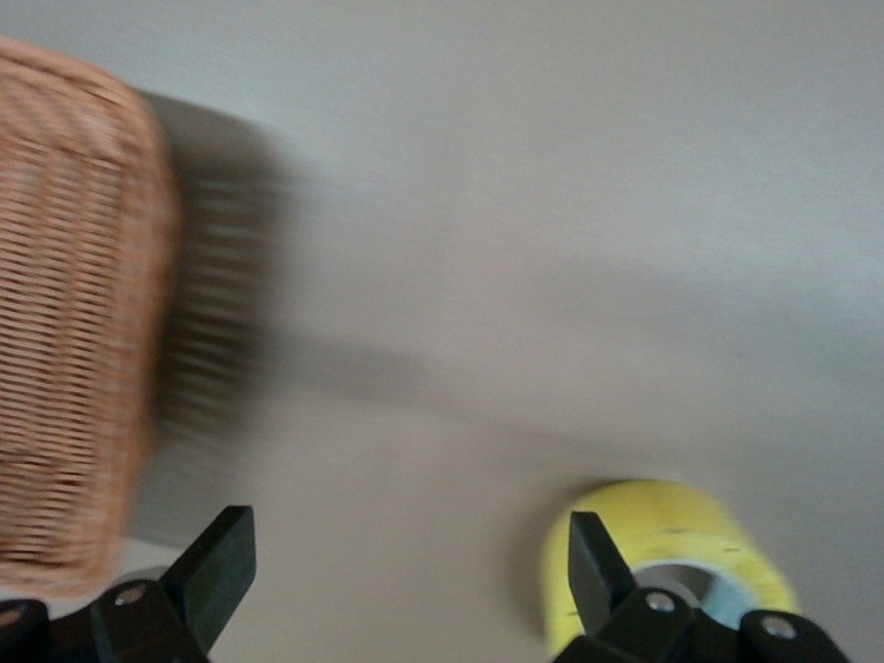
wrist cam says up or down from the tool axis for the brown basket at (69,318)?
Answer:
up
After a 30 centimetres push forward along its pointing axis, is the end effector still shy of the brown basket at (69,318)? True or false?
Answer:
false
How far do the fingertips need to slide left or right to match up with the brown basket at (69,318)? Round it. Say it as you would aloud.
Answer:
left: eighteen centimetres
